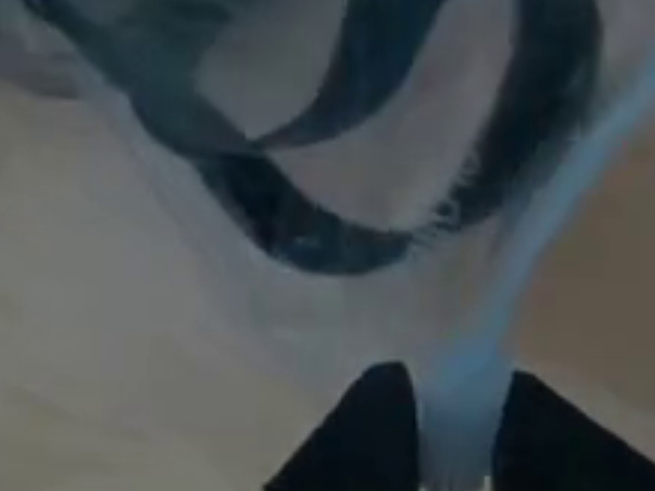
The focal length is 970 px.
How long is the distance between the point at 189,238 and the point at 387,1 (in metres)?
0.053

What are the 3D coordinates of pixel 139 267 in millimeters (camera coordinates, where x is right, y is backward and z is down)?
(-34, -176, 4)

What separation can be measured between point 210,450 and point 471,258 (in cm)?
5.9

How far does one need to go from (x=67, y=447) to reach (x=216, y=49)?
79 mm

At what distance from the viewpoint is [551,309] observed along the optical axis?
16.0 cm

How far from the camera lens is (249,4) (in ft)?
0.538

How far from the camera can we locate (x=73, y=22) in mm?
166

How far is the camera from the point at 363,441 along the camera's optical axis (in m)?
0.084

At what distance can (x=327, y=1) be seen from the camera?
16.1 centimetres

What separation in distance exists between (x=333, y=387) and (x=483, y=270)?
0.110 ft

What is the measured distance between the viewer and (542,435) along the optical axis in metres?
0.085

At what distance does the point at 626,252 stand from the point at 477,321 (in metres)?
0.027

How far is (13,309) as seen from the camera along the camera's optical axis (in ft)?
0.599

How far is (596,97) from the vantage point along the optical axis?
153 mm

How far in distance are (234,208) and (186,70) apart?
25 mm

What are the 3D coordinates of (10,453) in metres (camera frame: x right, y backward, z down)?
(-0.061, -0.187, 0.040)

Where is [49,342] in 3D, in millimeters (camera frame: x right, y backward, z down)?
(-52, -182, 18)

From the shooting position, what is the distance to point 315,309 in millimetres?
169
